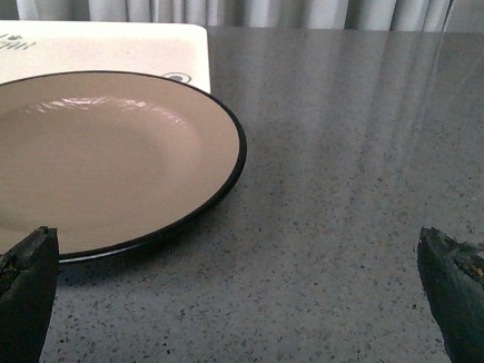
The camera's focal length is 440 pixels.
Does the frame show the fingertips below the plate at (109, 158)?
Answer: yes
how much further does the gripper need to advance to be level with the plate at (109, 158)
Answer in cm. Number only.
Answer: 20.7
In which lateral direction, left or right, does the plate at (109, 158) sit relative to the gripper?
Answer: left
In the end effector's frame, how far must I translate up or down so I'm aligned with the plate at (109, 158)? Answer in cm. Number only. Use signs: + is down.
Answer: 10.9
